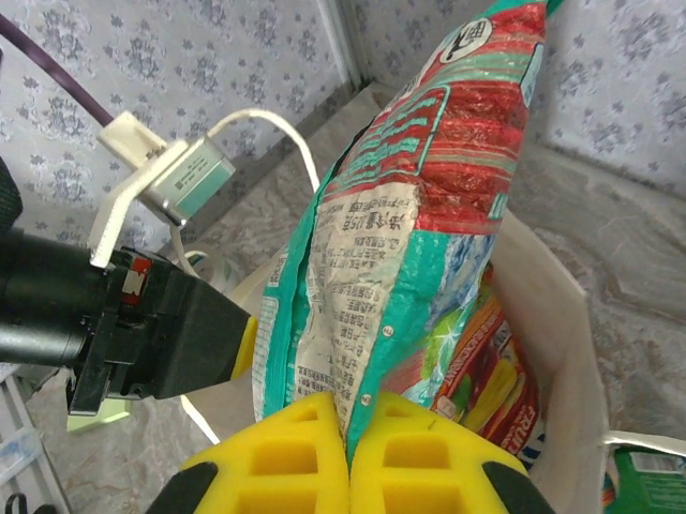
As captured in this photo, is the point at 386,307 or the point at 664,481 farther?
the point at 664,481

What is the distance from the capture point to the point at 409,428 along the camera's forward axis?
0.241 ft

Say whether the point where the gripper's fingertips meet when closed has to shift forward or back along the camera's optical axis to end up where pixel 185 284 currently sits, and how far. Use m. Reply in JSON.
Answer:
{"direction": "forward", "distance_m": 0.107}

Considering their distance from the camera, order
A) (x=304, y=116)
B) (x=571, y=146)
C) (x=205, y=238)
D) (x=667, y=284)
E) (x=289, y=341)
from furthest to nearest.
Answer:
(x=304, y=116) → (x=205, y=238) → (x=571, y=146) → (x=667, y=284) → (x=289, y=341)

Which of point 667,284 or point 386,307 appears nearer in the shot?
point 386,307

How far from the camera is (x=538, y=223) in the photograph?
1.659 feet

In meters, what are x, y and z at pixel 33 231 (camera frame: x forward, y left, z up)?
(0.530, 0.398, 0.033)

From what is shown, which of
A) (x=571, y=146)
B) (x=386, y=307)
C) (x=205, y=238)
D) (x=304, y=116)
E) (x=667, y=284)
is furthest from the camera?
(x=304, y=116)

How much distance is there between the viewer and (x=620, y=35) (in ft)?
1.350

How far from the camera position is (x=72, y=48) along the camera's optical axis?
0.464 metres

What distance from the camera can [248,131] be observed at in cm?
67.8

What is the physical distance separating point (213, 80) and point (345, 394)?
0.618 metres

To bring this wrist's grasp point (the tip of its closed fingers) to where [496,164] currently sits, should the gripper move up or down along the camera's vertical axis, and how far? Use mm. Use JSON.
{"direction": "up", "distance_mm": 54}

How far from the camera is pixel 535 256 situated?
0.228 metres

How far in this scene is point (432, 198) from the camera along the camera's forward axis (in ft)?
0.259

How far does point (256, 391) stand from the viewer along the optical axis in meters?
0.133

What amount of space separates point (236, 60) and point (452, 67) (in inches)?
23.53

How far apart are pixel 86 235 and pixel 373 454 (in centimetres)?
63.3

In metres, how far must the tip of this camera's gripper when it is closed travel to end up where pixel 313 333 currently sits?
0.025

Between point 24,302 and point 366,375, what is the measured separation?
161 millimetres

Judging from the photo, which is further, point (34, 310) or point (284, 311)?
point (34, 310)

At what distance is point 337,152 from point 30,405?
0.563 m

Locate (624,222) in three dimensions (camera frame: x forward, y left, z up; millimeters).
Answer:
(478, -322, 41)

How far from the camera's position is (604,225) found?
1.584ft

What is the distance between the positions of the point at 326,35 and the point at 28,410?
2.336 ft

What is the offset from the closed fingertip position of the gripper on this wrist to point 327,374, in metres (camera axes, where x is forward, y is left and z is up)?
(0.008, 0.005, 0.007)

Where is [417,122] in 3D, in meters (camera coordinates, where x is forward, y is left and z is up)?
(0.088, -0.015, 0.028)
